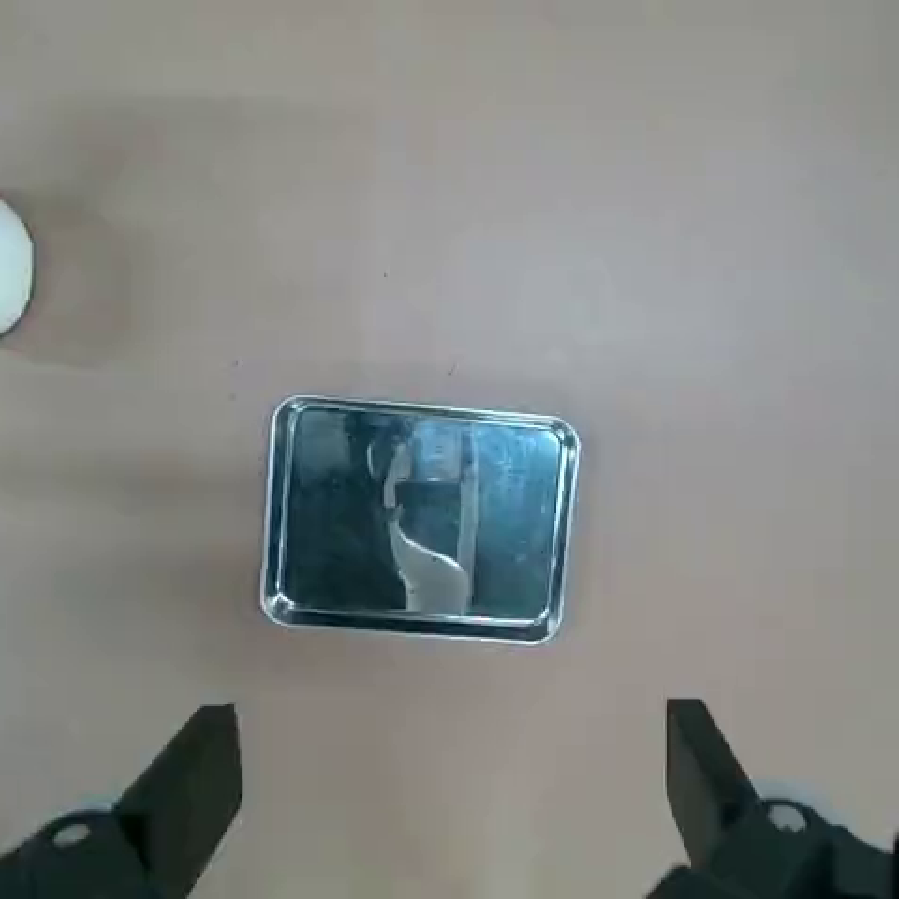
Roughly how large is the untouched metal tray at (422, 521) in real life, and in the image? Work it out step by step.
Physical size ≈ 26.6 cm
Opposite edges: (266, 507), (569, 532)
Size in the image = √((569 - 266)² + (532 - 507)²) = 304 px
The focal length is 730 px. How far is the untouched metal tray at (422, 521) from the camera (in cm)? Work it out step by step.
Distance from the camera = focal length · physical size / size in the image = 730 · 26.6 / 304 = 63.9 cm
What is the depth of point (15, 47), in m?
0.59
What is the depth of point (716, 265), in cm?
63.8
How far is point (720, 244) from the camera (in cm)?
63.7
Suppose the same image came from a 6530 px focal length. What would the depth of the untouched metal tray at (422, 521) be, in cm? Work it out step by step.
Distance from the camera = focal length · physical size / size in the image = 6530 · 26.6 / 304 = 571.4 cm
